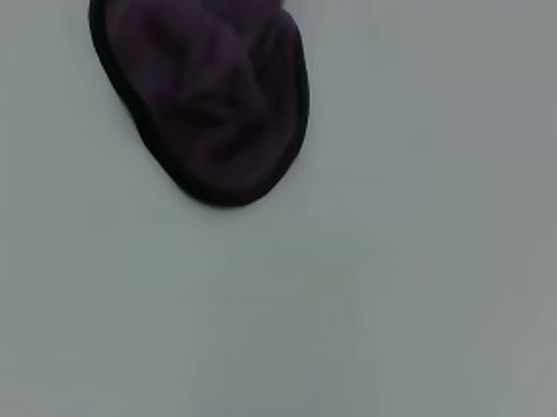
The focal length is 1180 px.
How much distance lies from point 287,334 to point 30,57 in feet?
0.672

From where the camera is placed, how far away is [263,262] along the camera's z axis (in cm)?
56.4

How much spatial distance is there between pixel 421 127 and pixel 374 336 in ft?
0.424

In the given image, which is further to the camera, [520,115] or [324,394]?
[520,115]

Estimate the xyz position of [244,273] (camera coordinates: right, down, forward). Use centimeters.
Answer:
(-1.6, 3.1, 55.8)

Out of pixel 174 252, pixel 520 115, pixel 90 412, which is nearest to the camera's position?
pixel 90 412

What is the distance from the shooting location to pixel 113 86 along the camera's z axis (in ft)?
2.008

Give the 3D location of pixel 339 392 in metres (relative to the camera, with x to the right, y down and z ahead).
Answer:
(0.027, 0.082, 0.530)

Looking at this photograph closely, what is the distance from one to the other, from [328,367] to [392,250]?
74mm

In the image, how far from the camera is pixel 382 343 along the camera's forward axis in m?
0.547

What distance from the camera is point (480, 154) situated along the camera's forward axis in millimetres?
619

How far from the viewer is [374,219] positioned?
1.928ft

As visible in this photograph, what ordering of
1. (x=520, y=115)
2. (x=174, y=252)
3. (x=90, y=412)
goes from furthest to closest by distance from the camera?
(x=520, y=115)
(x=174, y=252)
(x=90, y=412)

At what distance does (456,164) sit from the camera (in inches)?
24.17

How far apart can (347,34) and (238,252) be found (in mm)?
157

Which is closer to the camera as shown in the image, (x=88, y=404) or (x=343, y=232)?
(x=88, y=404)

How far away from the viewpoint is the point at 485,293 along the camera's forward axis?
572mm

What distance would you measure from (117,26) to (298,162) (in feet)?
0.391

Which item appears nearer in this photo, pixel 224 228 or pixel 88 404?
pixel 88 404

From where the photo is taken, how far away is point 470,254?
0.583 meters

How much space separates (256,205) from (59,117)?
0.110 meters

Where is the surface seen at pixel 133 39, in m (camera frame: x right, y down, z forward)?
(-0.075, -0.087, 0.610)

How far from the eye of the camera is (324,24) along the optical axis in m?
0.658
